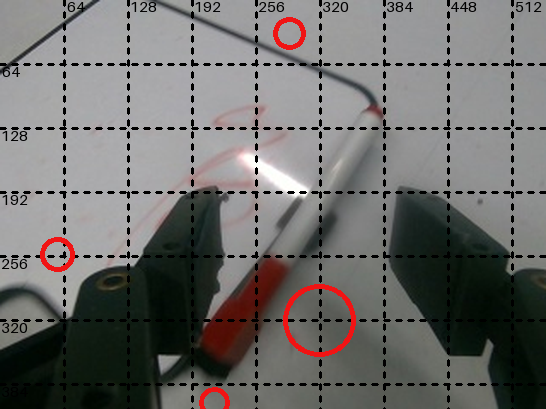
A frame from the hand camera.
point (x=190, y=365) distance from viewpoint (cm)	13.1
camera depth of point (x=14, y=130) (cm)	19.6
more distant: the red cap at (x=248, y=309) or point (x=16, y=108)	point (x=16, y=108)
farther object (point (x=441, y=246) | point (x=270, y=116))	point (x=270, y=116)
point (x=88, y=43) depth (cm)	22.3
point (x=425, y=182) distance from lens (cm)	15.4
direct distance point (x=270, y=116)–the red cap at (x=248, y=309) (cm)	9.2
